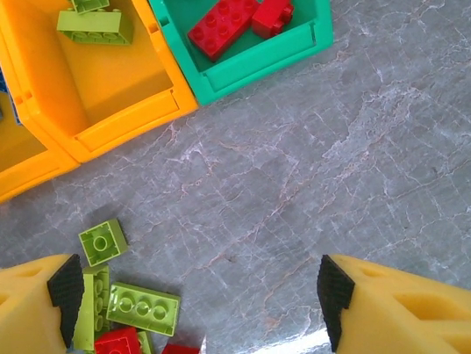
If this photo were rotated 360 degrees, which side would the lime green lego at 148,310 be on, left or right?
Left

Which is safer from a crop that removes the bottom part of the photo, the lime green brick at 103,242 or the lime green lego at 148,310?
The lime green brick

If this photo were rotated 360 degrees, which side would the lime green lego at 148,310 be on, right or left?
Left

